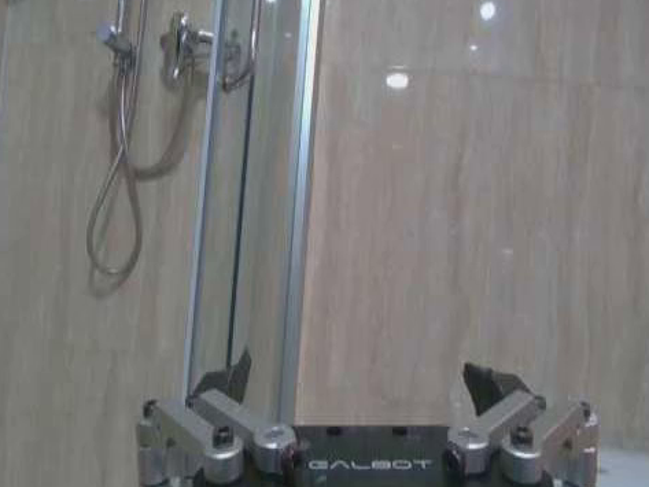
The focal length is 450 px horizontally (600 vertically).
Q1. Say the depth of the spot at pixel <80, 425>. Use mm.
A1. 1058

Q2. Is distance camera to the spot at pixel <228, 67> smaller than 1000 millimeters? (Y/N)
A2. Y

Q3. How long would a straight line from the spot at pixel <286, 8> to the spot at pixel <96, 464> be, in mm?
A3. 894

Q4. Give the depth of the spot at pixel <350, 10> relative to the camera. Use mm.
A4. 1040

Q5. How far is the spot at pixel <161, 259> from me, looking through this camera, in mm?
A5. 1055

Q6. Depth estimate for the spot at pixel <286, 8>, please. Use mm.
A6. 989

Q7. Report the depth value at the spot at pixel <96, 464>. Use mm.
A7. 1044

